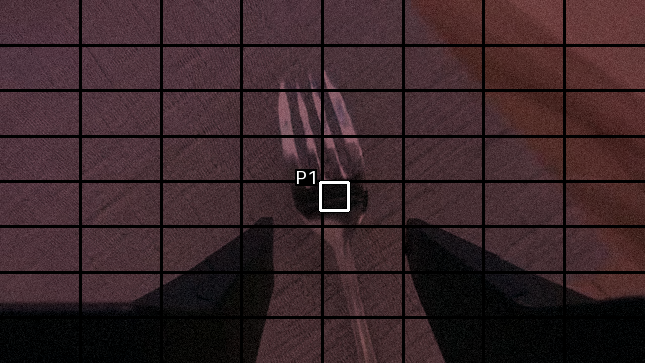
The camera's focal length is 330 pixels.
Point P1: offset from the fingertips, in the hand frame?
Left 0.2 in / up 0.3 in / forward 0.6 in
